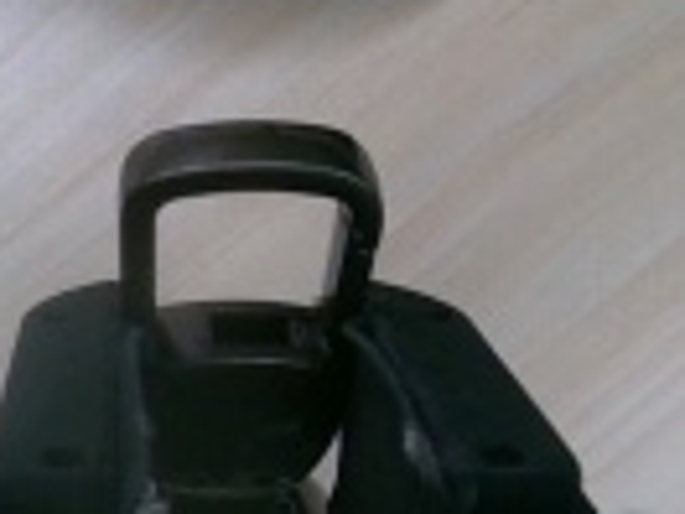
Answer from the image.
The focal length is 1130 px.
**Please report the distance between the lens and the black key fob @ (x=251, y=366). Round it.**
Somewhere near 0.11 m.

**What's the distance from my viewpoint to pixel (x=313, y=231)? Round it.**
0.22 m from the camera.

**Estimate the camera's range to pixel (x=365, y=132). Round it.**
Looks like 0.23 m.

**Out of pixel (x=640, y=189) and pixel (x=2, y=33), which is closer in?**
It's pixel (x=2, y=33).

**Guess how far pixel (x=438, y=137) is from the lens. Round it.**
Depth: 0.23 m.

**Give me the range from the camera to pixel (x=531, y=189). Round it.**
Its depth is about 0.24 m.

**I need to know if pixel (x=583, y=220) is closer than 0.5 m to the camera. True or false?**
True.

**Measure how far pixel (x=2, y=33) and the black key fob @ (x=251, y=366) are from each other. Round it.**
0.13 m

